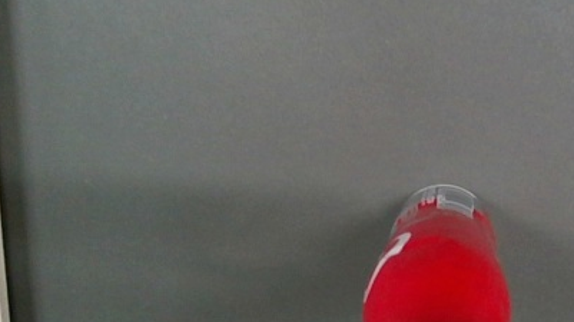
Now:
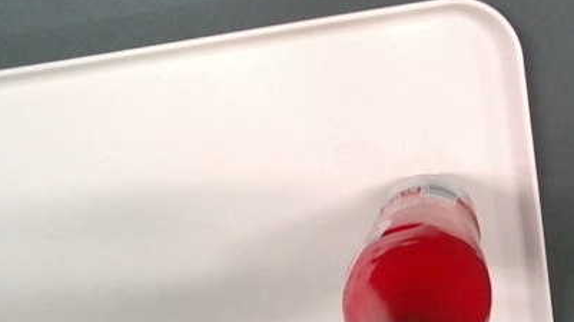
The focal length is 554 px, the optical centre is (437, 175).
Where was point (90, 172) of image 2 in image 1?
out of view
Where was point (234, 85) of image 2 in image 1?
out of view
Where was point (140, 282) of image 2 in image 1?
out of view
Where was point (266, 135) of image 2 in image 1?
out of view
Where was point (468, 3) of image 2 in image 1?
out of view
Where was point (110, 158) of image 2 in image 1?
out of view
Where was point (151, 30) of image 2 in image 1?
out of view
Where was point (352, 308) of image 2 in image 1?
moved
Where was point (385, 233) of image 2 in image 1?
moved
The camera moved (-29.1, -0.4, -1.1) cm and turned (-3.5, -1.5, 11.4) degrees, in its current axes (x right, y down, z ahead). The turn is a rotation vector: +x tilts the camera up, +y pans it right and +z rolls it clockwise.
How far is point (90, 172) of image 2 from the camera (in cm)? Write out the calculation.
Match in image 1: out of view, so can't triangulate
Estimated depth ≈ 25.6 cm
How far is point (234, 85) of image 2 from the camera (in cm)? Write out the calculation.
Match in image 1: out of view, so can't triangulate
Estimated depth ≈ 24.6 cm
